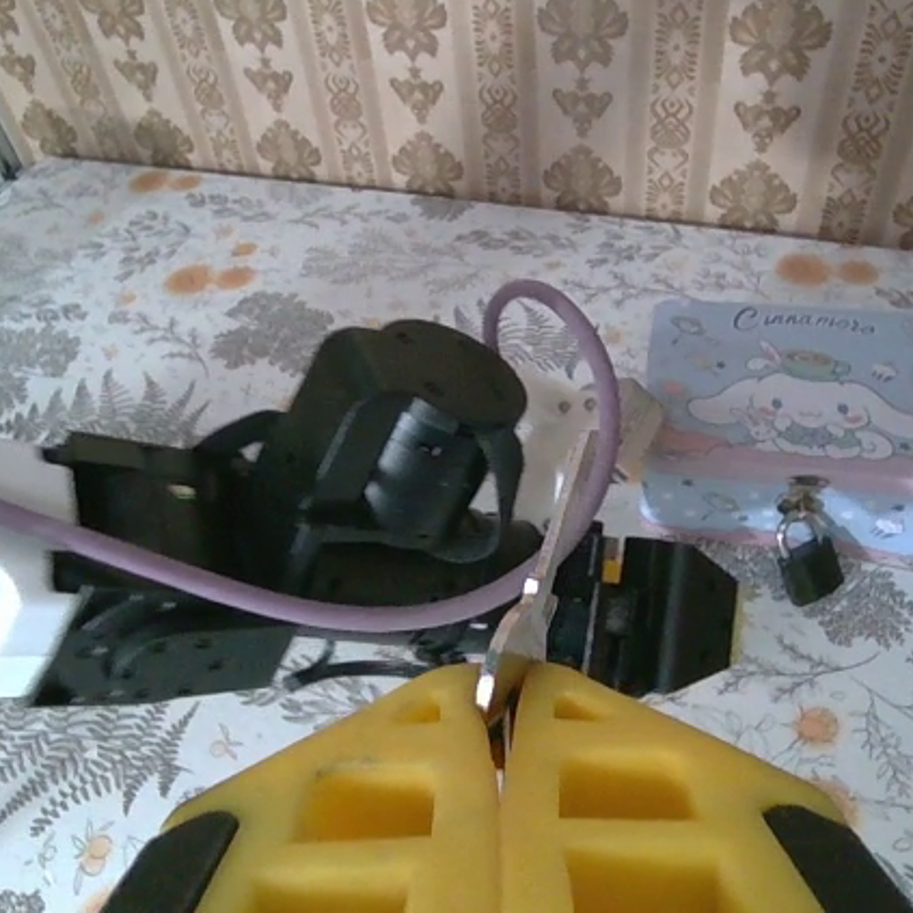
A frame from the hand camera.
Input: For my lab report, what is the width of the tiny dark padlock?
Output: Approximately 1.1 inches
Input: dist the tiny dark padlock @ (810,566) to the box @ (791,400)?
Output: Approximately 3.6 inches
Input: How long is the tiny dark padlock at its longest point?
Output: Approximately 1.9 inches
